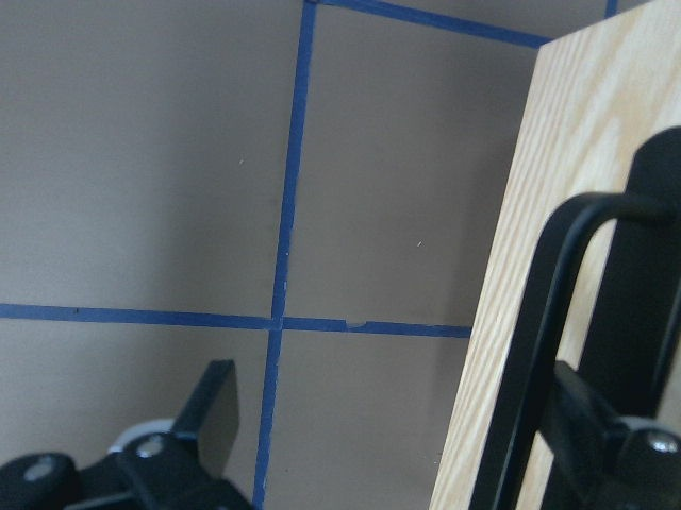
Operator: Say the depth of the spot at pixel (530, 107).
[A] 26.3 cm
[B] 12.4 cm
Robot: A
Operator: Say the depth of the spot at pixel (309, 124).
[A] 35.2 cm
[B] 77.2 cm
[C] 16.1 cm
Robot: A
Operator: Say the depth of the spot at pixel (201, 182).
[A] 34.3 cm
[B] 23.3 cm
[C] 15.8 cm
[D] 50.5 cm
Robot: A
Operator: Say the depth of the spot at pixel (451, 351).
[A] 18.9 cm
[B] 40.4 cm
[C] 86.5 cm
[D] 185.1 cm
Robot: B
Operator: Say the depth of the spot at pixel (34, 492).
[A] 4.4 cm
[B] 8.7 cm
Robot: B
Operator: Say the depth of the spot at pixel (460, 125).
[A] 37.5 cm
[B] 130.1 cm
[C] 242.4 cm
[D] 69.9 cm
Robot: A
